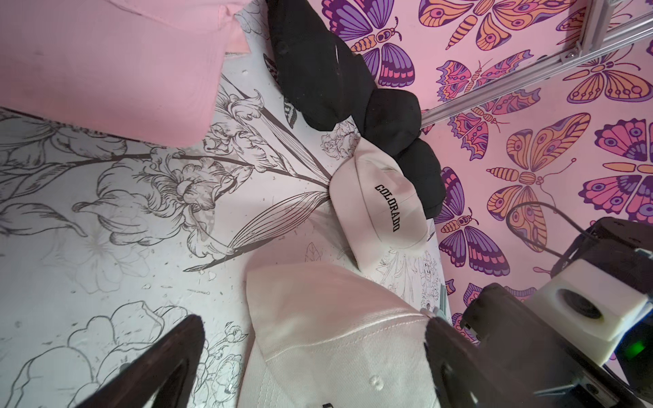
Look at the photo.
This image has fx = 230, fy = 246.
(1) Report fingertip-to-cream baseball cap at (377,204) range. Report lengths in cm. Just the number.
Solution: 32.2
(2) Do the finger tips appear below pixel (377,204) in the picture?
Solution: yes
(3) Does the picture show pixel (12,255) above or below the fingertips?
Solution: above
